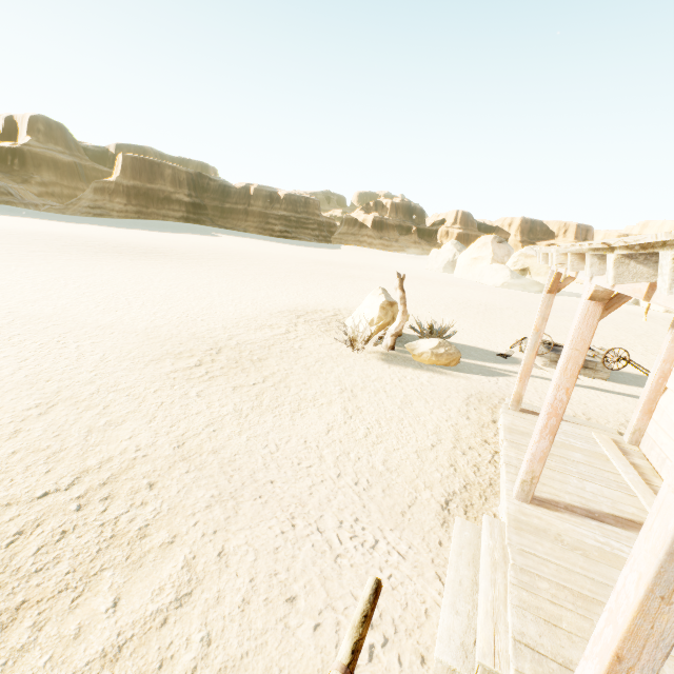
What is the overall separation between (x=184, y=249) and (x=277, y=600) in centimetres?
3632

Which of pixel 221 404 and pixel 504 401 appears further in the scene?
pixel 504 401

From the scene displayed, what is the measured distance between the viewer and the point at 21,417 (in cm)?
503

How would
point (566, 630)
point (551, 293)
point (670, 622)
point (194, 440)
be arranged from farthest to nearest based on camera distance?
point (551, 293) > point (194, 440) > point (566, 630) > point (670, 622)

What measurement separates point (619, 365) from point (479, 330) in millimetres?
4872

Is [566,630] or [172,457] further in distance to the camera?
[172,457]

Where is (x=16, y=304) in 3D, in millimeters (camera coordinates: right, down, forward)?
(-9649, -967, 10141)

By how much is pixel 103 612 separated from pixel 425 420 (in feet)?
17.1

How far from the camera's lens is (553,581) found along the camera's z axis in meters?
3.03

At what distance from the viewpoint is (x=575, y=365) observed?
3457mm

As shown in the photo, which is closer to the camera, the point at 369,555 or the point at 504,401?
the point at 369,555

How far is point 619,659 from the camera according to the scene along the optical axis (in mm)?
1543

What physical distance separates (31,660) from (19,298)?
477 inches

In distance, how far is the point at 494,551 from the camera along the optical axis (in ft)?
11.0

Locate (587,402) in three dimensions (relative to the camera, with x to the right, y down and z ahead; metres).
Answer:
(6.15, 1.62, 8.28)

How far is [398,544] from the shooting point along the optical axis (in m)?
3.71

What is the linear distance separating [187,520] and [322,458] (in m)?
1.93

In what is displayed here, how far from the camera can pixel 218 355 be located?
8289mm

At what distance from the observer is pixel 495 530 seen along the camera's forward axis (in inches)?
142

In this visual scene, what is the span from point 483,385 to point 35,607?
27.9 ft

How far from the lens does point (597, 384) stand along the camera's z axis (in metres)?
9.66

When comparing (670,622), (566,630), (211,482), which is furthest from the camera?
(211,482)

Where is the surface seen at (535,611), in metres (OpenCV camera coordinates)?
(1.62, 2.24, 2.75)
